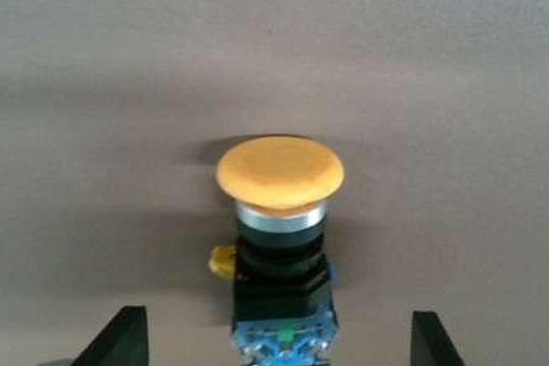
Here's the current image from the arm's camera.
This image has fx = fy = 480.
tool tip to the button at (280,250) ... 3.6 cm
